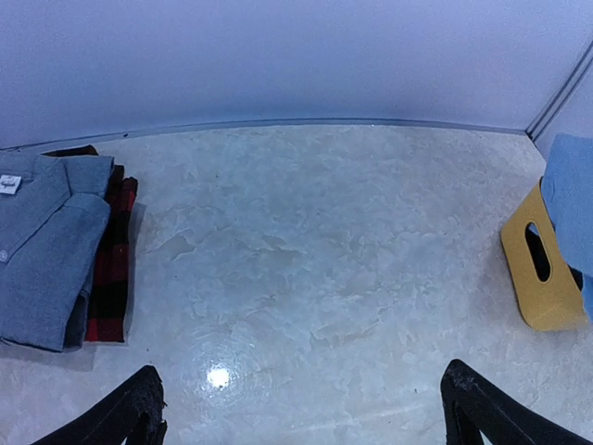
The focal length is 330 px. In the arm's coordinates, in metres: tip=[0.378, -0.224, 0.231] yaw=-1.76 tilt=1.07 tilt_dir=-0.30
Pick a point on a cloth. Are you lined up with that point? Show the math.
Cloth: at (54, 220)
Spot straight below the gripper: (258, 410)
Offset right in the image ~ -0.223 m
Offset up in the image ~ 0.150 m
Image right, in the arm's axes = (cos(yaw), sin(yaw)) = (cos(-1.76), sin(-1.76)) = (-0.188, -0.982)
Image up, in the arm's axes = (-sin(yaw), cos(yaw)) = (0.982, -0.188)
Move = offset right * image right + offset up * image up = -0.223 * (-0.188, -0.982) + 0.150 * (0.982, -0.188) = (0.189, 0.191) m
Target = tip + move = (0.378, -0.224) + (0.189, 0.191) = (0.567, -0.033) m
Length of the move = sqrt(0.189**2 + 0.191**2) = 0.269 m
Lined up (within 0.02 m)? 0.269 >= 0.02, so no
